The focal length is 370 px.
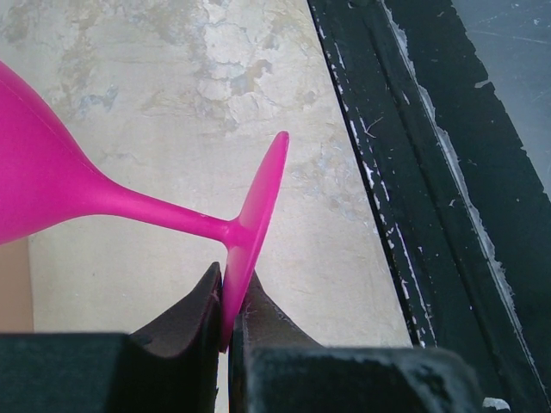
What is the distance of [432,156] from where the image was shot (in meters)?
0.30

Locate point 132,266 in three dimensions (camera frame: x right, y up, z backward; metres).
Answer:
(-0.139, -0.058, -0.350)

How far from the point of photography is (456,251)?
0.897ft

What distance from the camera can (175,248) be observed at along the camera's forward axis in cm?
34.3

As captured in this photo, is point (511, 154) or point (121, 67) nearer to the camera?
point (511, 154)

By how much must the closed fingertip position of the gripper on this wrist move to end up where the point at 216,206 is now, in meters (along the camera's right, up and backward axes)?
(-0.039, 0.026, -0.196)

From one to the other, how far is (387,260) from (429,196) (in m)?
0.06

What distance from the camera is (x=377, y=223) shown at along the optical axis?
0.982 ft

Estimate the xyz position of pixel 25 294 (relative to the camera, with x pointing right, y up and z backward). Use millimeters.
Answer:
(-261, -92, -368)

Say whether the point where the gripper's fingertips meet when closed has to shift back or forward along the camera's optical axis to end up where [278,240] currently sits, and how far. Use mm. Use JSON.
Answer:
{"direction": "forward", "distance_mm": 170}

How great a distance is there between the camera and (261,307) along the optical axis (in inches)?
3.87

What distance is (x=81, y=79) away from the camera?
0.45 metres

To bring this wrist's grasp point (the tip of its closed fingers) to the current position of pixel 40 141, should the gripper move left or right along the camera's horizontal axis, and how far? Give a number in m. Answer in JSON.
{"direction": "left", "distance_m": 0.056}

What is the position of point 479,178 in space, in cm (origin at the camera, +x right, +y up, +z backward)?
(15.0, 2.1, -28.0)

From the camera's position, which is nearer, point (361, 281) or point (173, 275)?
point (361, 281)

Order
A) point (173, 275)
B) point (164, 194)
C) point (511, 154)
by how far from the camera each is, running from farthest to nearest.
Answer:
point (164, 194) → point (173, 275) → point (511, 154)

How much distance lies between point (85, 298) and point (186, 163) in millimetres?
167

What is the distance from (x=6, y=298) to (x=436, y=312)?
0.39 meters

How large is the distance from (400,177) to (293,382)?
0.29m

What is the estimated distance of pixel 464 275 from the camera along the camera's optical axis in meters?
0.27

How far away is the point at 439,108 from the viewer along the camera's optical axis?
0.30 meters

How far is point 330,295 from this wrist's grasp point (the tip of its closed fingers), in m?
0.16

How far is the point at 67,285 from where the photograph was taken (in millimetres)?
365

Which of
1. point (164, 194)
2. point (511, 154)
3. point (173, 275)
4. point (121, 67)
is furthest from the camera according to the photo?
point (121, 67)

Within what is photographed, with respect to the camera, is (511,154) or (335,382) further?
(511,154)

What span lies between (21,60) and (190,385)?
2.005 ft

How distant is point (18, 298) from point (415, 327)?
0.37 m
